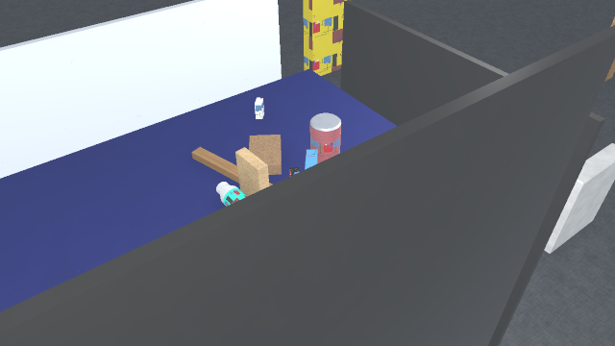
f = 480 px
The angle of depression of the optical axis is 40 deg.
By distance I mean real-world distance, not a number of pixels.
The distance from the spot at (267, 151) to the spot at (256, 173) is 20.1cm.
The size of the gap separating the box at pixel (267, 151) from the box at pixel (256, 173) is 5.7cm.
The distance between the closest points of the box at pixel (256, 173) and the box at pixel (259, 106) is 29.8cm.
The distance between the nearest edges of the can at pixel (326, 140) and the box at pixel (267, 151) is 7.3cm.
